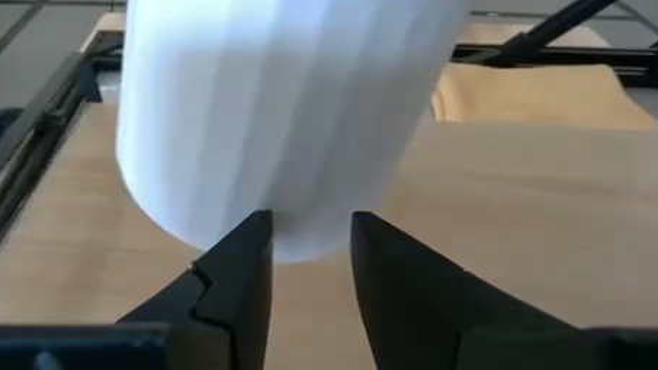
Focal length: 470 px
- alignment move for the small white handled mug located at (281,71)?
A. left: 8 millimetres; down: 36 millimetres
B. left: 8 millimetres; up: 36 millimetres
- B
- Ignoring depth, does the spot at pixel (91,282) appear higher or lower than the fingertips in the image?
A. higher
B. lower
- B
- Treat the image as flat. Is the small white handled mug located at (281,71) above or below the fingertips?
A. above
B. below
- A
